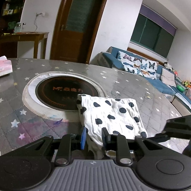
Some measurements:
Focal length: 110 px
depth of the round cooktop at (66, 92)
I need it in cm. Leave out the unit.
37.5

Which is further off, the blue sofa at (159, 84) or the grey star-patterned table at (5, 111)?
blue sofa

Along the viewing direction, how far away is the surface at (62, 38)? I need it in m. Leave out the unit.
2.086

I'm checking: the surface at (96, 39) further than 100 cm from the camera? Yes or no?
yes

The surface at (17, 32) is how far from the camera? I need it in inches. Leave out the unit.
51.8

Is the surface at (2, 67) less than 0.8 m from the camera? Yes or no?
yes

